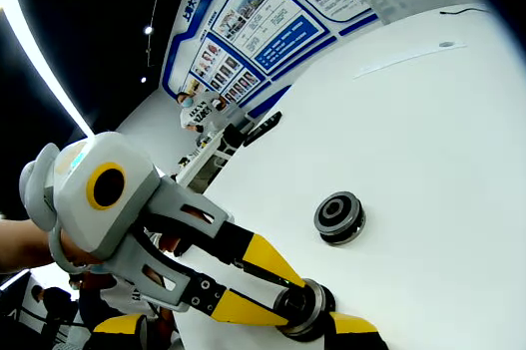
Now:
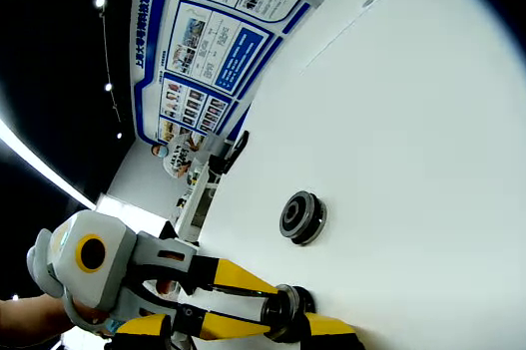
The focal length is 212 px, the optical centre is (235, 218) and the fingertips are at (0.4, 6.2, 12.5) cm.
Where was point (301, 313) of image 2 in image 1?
[326, 312]
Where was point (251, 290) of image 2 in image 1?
[279, 277]
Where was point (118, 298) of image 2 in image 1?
[119, 247]
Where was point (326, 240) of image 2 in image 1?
[360, 247]
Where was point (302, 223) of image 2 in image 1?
[344, 224]
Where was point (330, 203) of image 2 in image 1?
[371, 213]
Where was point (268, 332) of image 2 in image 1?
[283, 326]
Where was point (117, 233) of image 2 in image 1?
[142, 170]
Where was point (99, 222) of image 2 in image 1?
[126, 152]
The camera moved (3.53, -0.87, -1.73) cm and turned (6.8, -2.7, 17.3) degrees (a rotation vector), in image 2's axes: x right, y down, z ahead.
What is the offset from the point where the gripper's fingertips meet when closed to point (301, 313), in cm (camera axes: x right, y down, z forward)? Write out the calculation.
In image 1: (326, 312)
Lens distortion: too large to triangulate
Depth by eye ≈ 12.2 cm
Right of the camera ≈ 4.2 cm
Down from the camera ≈ 6.1 cm
From the fingertips = (right, down, depth) − fingertips = (4.2, 6.1, 12.2) − (0.4, 6.2, 12.5) = (3.8, -0.1, -0.3) cm
Would the fingertips close on that exact spot? maybe
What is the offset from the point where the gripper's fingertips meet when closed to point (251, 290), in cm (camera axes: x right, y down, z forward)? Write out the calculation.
In image 1: (279, 277)
Lens distortion: small
With the camera's turn undone = (279, 277) rotated by (-6.8, 2.7, -17.3) degrees = (312, 287)
Parallax in x = 312 − 251 = 61 px
Pixels from centre = 312 − 235 = 77 px
Depth = (focal length × move right − pixels from centre × move ahead) / parallax = (212 × 3.53 − 77 × (-1.73)) / 61 = (748.36 − (-133.21)) / 61 = 881.57 / 61 = 14.5 cm
Right of the camera ≈ 1.1 cm
Down from the camera ≈ 5.1 cm
From the fingertips = (right, down, depth) − fingertips = (1.1, 5.1, 14.5) − (0.4, 6.2, 12.5) = (0.7, -1.1, 2.0) cm
Would the fingertips close on that exact spot? no
